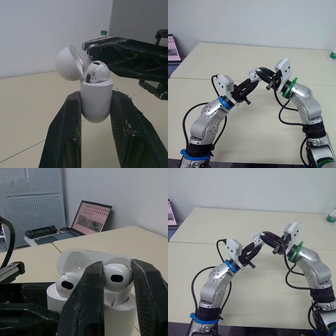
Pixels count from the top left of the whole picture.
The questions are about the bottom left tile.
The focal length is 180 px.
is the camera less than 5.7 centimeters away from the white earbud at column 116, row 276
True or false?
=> False.
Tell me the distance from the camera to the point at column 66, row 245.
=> 67.0 centimeters.
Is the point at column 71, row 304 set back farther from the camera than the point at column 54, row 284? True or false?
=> False.
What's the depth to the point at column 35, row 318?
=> 9.6 centimeters.
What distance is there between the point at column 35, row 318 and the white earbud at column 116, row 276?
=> 4.6 centimeters.
